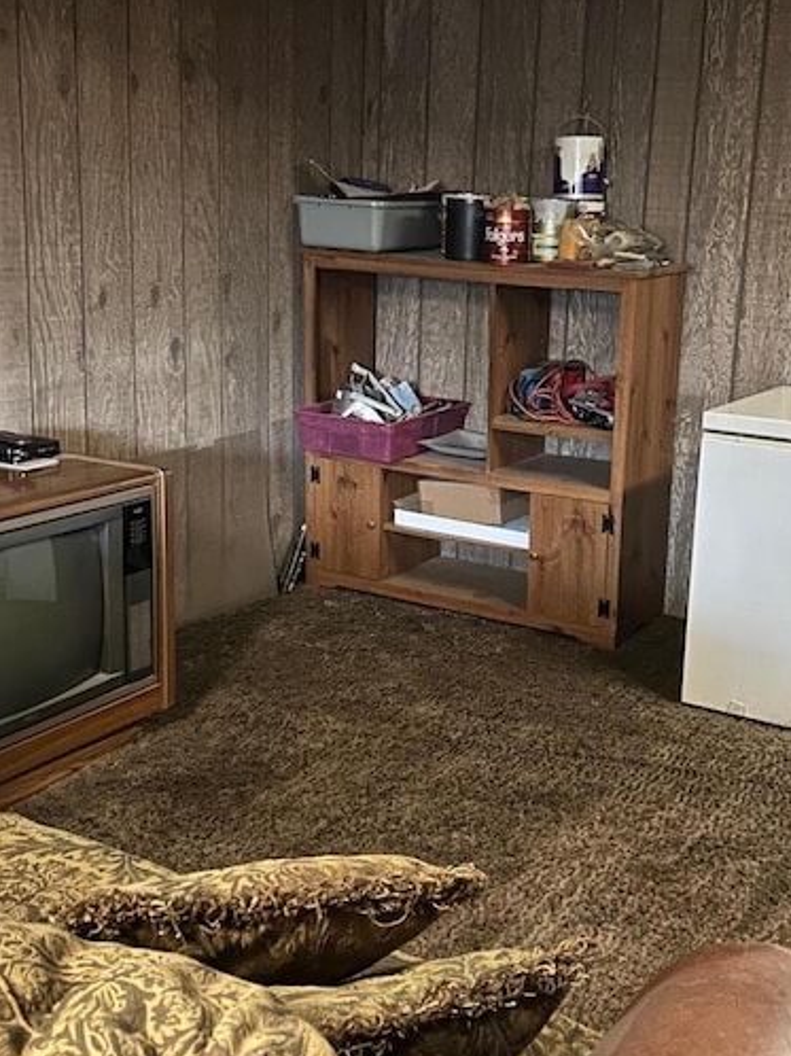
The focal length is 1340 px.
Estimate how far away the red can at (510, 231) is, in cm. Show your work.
Endpoints: (507, 197), (507, 266)
Real span ~ 19.4 cm
Span in the image = 266 - 197 = 69 px
Depth = focal length * real span / span in the image = 1340 * 19.4 / 69 = 376.8 cm
